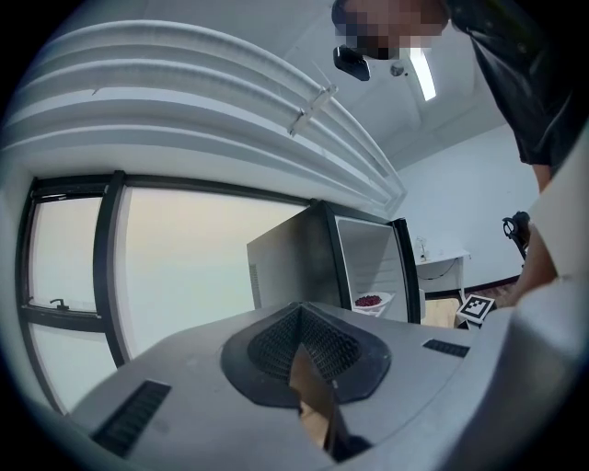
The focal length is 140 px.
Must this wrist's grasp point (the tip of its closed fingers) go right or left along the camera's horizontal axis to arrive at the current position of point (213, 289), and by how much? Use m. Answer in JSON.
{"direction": "left", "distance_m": 0.532}

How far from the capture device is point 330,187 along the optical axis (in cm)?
133.8

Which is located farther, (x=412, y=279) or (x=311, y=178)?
(x=311, y=178)

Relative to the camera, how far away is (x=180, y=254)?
0.70 m

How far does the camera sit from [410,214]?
2151mm

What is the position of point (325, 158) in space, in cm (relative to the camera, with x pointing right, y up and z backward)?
(27.0, 72.9, -121.1)

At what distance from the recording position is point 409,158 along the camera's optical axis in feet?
6.89

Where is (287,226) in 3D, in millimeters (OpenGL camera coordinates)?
(-18, 17, -268)

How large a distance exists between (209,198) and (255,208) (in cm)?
36.5

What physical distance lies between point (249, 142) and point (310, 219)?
949 mm

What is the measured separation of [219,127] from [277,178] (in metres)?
0.55

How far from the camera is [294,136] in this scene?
0.84 m

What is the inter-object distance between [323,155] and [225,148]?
843 mm

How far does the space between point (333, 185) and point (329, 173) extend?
13.9 centimetres

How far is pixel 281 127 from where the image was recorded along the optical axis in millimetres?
808

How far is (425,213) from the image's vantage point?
75.62 inches

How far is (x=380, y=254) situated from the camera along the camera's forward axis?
47.4 centimetres

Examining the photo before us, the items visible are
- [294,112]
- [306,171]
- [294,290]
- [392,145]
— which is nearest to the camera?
[294,290]

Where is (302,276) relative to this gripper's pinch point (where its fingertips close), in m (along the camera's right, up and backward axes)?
(0.001, -0.018, -0.124)

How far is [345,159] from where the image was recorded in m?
1.20

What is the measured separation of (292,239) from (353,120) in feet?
3.47

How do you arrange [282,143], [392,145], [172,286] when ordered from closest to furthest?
[172,286]
[282,143]
[392,145]

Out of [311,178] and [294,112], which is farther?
[311,178]

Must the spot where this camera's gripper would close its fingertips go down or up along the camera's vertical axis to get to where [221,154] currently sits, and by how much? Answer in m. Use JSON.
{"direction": "up", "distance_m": 0.531}

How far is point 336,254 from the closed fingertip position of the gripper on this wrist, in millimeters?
97

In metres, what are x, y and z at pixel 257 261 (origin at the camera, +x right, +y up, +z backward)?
(-0.112, -0.075, -0.383)

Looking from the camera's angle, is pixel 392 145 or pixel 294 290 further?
pixel 392 145
